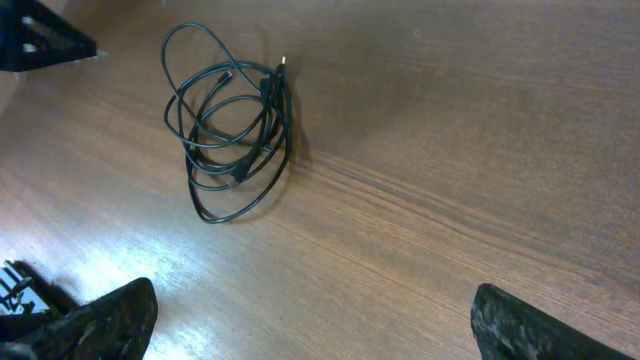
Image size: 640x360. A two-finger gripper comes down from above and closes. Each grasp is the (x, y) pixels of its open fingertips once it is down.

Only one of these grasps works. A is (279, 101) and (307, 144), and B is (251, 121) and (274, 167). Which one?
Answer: B

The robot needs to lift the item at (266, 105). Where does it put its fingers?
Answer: [[242, 129], [263, 176]]

